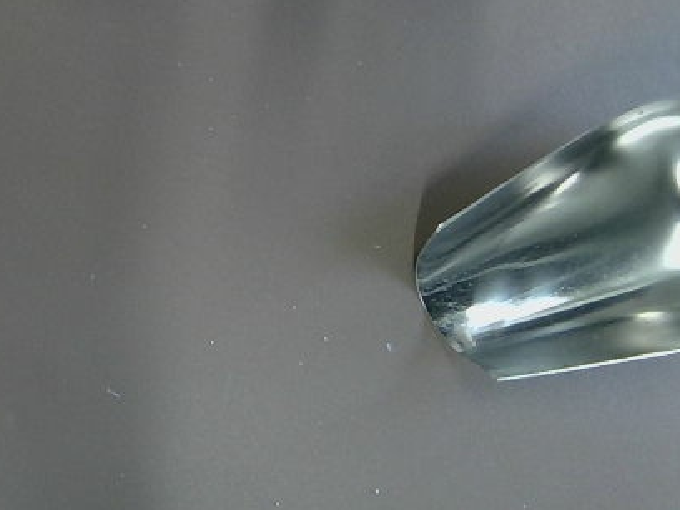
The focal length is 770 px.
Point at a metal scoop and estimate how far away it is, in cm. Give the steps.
Pixel: (612, 245)
Endpoints: (584, 134), (623, 361)
Span in the image = sqrt((623 - 584)**2 + (361 - 134)**2) = 230 px
Real span ~ 9.9 cm
Depth = focal length * real span / span in the image = 770 * 9.9 / 230 = 33.1 cm
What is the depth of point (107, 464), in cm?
32.8
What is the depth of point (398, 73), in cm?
32.8
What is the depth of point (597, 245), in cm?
31.3
